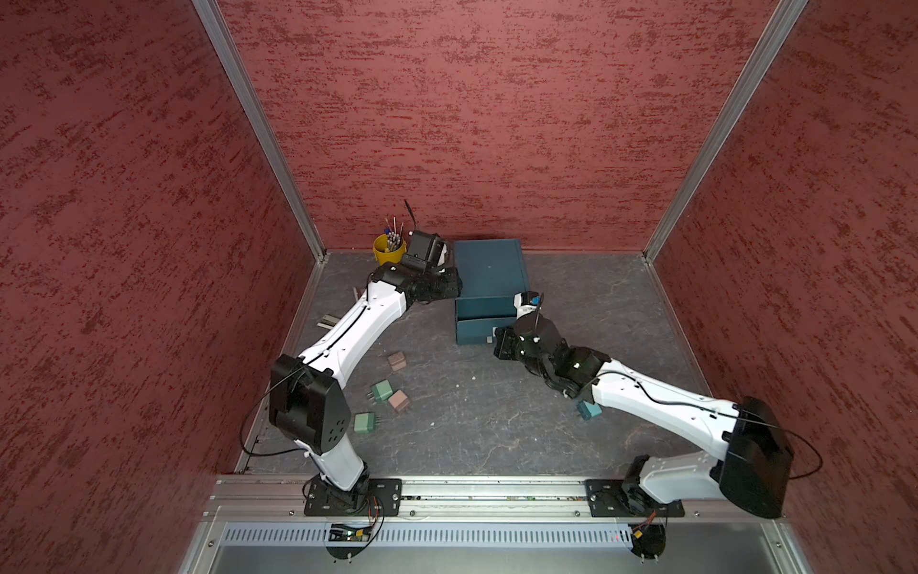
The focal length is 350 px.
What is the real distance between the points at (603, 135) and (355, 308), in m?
0.80
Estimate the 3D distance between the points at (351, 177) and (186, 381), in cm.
65.5
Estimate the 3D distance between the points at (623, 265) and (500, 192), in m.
0.51
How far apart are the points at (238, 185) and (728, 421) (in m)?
1.06
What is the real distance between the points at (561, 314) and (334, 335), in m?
0.75
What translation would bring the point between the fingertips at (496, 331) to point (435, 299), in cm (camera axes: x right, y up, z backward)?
-13.7, 7.6, 4.0
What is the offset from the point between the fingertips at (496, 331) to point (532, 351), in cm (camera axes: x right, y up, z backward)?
4.7, -0.9, 20.0
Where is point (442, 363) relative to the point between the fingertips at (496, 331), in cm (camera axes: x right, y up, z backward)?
-13.8, -11.2, -16.0
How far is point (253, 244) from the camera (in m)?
0.89
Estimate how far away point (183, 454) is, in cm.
68.1
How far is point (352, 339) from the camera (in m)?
0.50
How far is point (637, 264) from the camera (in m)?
1.21
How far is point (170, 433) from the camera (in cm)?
65.1
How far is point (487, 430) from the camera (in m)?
0.85
